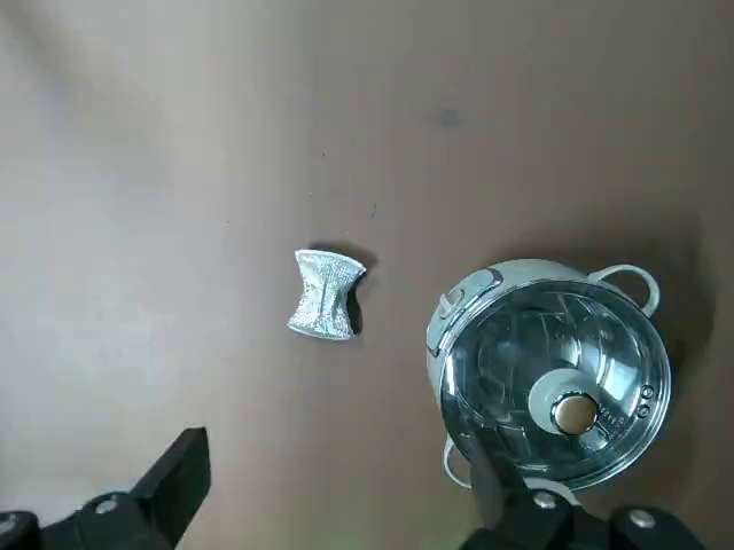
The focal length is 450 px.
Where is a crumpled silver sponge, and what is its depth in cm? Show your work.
Position in the image: (325, 297)
Endpoints: (322, 338), (332, 251)
Size in the image = sqrt((332 - 322)^2 + (338 - 251)^2) = 88 px
Physical size ≈ 11.8 cm
Depth = focal length * physical size / size in the image = 450 * 11.8 / 88 = 60.3 cm
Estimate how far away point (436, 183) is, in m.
0.57
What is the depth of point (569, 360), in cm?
56.9
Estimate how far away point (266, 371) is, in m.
0.63
